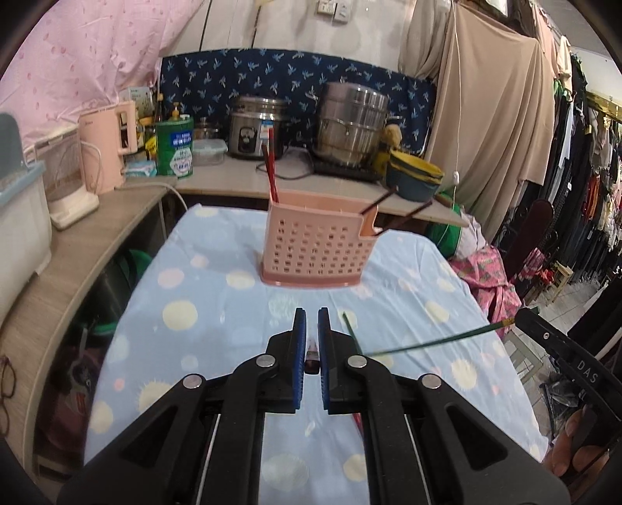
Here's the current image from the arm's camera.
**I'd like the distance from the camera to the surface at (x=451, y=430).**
0.042 meters.

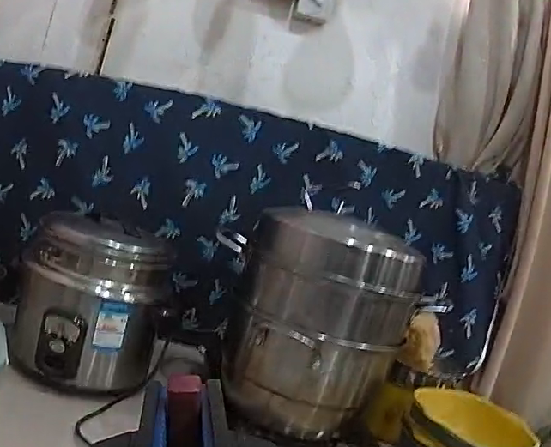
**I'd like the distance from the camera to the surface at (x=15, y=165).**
0.957 meters.

